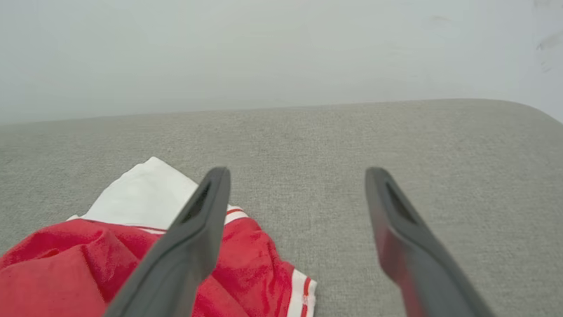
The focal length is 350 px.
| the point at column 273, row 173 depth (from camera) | 33.3 cm |
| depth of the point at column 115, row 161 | 37.5 cm |
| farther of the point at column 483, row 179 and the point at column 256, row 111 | The point at column 256, row 111 |
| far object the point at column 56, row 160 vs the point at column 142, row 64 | The point at column 142, row 64 |
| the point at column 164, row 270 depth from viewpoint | 7.2 cm |
